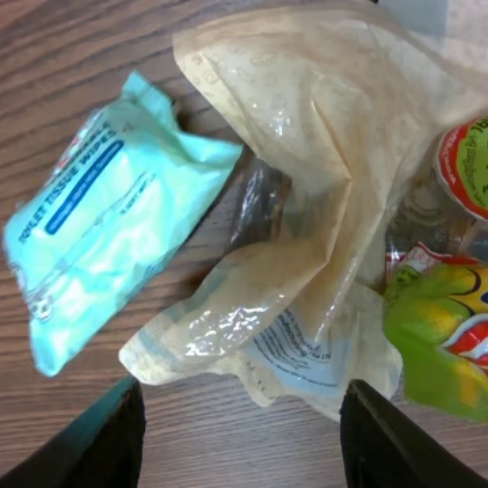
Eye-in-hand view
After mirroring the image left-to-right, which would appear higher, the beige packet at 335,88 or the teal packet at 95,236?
the beige packet
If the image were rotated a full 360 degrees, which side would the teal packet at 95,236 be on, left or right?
left
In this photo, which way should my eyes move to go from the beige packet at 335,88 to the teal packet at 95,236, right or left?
left
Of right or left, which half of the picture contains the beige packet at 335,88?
right
